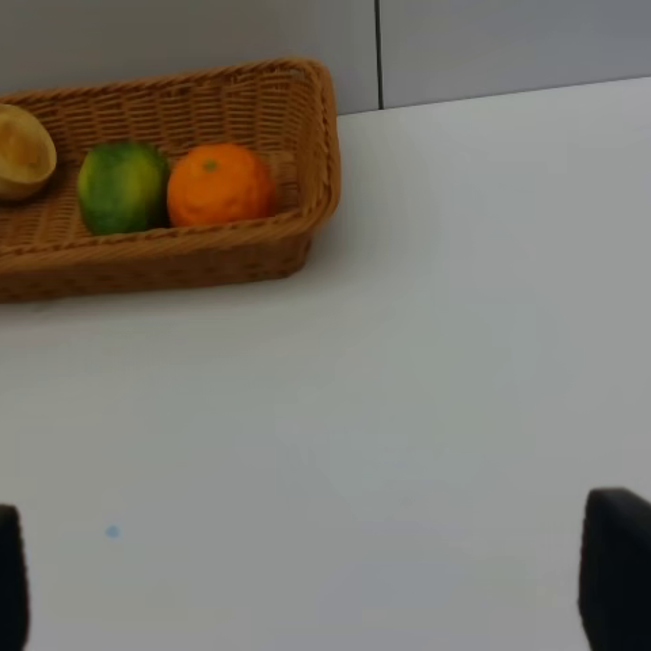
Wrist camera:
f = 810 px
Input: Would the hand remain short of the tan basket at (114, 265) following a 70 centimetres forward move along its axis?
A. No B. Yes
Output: A. No
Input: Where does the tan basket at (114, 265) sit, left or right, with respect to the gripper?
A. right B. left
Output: B. left
